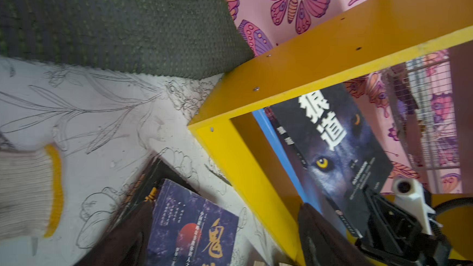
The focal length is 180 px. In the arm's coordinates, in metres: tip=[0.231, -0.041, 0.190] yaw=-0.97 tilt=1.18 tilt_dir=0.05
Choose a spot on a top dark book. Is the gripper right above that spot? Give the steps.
Top dark book: pixel (340, 162)
Spot straight below the gripper: (86, 209)
Error right in the picture: about 0.238 m
Error up in the picture: about 0.054 m
Picture right, in the arm's axes = (cos(yaw), sin(yaw)) = (cos(-0.97), sin(-0.97)) = (0.565, -0.825)
Picture up, in the arm's axes = (-sin(yaw), cos(yaw)) = (0.825, 0.565)
Move = error right * picture right + error up * picture up = 0.238 * (0.565, -0.825) + 0.054 * (0.825, 0.565) = (0.179, -0.166) m
New position = tip + move = (0.231, -0.041) + (0.179, -0.166) = (0.410, -0.207) m
Distance to move = sqrt(0.179^2 + (-0.166)^2) = 0.244 m
Lined up (within 0.02 m)? 0.244 >= 0.02, so no
